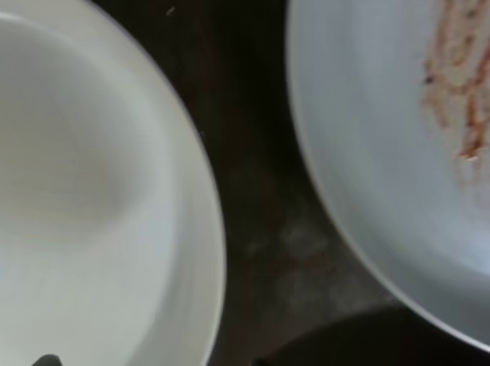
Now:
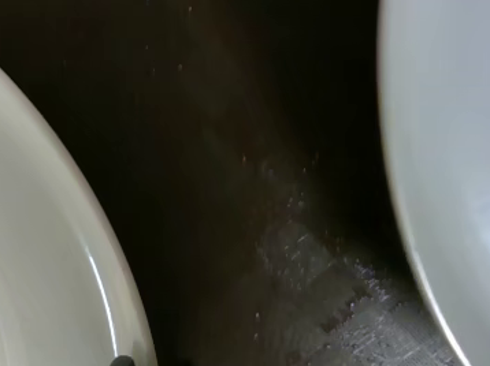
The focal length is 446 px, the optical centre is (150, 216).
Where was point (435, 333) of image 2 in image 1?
[335, 231]
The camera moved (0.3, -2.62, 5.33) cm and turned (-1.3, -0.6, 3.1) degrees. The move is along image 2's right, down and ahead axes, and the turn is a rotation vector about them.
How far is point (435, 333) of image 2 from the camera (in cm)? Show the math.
In image 1: (335, 231)
Lens distortion: small
Without the rotation = (335, 231) rotated by (1.3, 0.6, -3.1) degrees = (341, 211)
Disparity in y = 211 - 333 = -122 px
Pixels from centre = 211 - 216 = -5 px
Depth = (focal length × move down - pixels from centre × move ahead) / disparity = (446 × (-2.62) - (-5) × 5.33) / (-122) = (-1168.52 - (-26.65)) / (-122) = -1141.87 / (-122) = 9.4 cm
